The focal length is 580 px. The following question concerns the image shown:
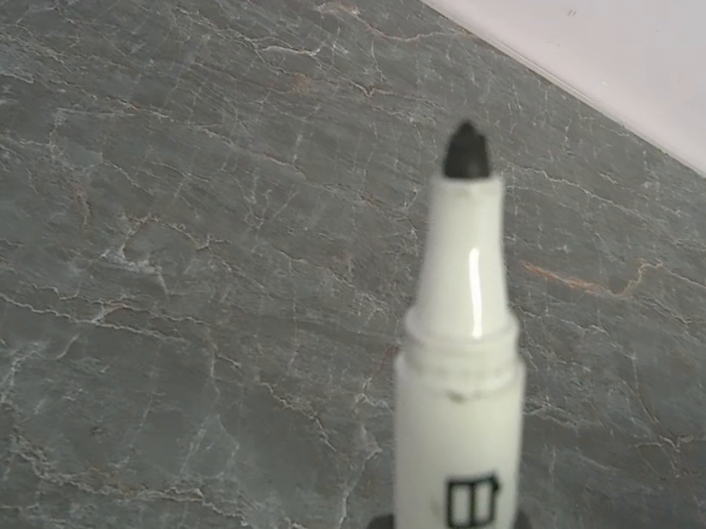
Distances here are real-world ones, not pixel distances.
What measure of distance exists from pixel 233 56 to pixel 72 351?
0.20 m

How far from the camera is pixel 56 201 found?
0.30 meters

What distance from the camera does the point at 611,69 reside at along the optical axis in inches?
18.90

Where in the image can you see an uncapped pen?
(460, 394)

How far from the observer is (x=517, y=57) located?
18.96 inches

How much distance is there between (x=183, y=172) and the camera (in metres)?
0.33

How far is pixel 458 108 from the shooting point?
0.42 meters

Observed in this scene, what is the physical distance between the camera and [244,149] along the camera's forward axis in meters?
0.35

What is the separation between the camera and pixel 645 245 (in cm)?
40.5

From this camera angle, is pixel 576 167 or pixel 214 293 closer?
pixel 214 293

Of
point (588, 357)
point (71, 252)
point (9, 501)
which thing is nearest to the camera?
point (9, 501)

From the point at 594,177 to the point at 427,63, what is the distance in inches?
6.09

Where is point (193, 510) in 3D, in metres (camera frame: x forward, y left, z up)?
(0.255, 0.062, -0.093)

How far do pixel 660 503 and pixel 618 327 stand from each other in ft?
0.33

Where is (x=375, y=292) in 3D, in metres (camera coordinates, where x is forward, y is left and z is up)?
(0.326, -0.015, -0.014)

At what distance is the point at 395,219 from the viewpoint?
35.5 centimetres

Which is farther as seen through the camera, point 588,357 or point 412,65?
point 412,65

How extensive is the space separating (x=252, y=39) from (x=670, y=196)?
34.1 centimetres
